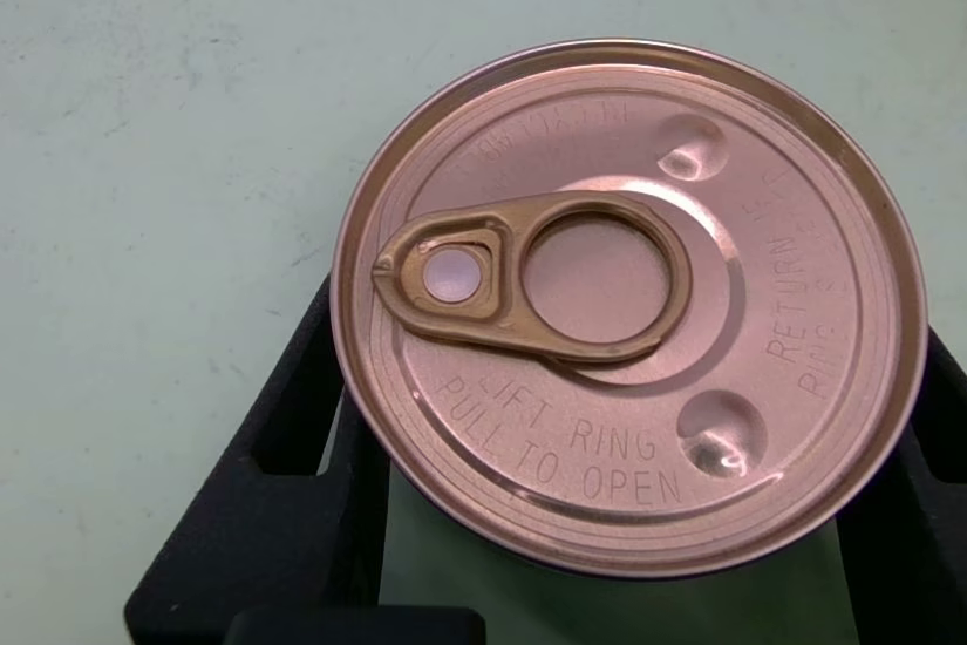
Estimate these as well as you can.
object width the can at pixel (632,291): 66 millimetres
